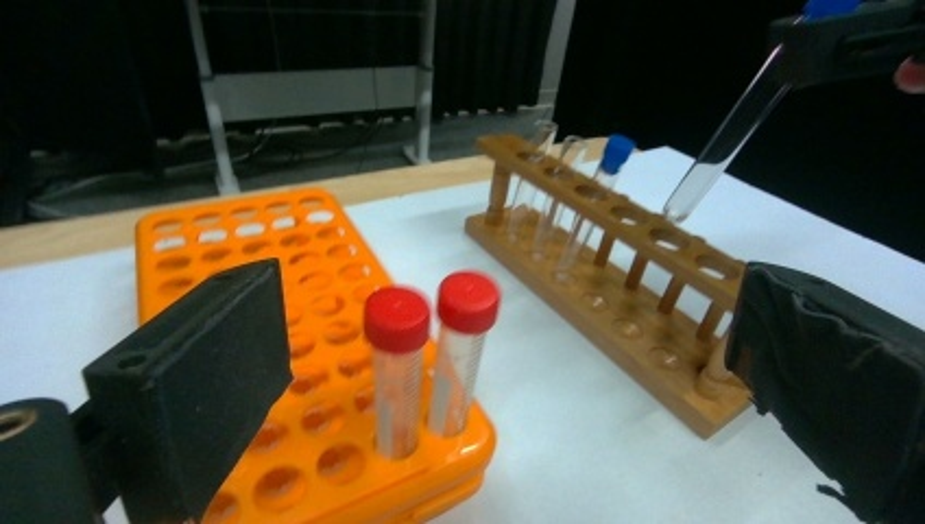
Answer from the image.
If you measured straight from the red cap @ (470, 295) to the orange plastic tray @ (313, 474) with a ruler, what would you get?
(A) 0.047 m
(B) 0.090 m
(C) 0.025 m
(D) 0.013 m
B
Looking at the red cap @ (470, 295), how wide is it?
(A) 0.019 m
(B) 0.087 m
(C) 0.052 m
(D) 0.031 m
A
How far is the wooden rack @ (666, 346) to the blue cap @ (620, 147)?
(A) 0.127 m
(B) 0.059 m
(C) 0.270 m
A
